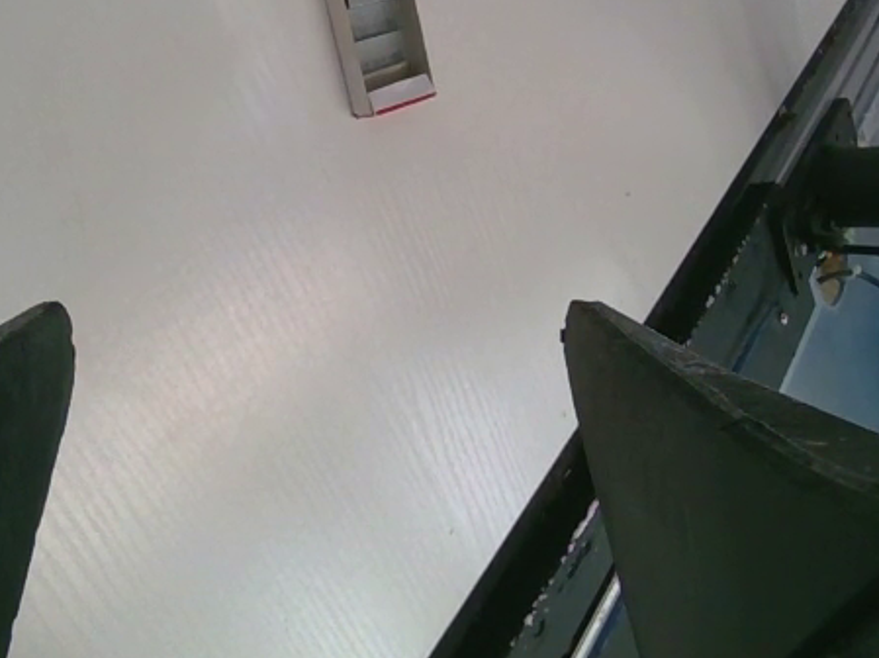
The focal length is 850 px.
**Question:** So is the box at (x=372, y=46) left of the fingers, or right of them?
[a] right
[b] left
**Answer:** a

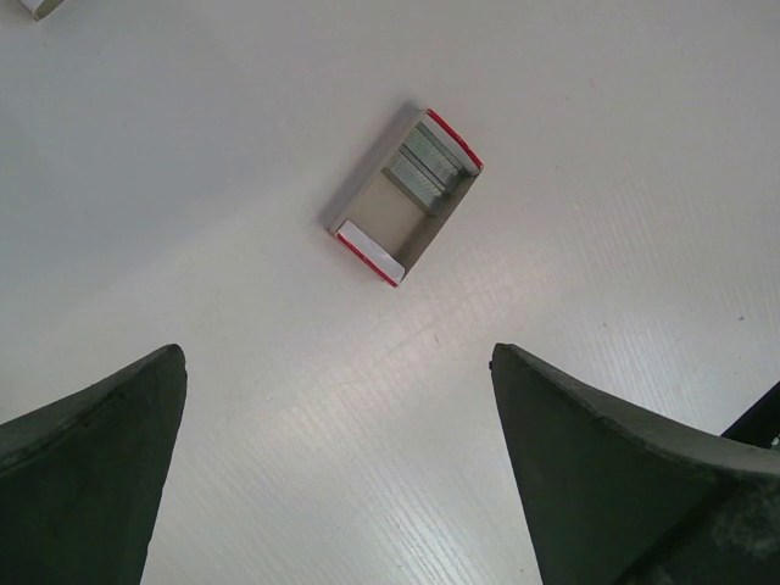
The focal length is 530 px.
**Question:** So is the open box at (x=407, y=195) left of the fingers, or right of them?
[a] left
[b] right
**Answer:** b

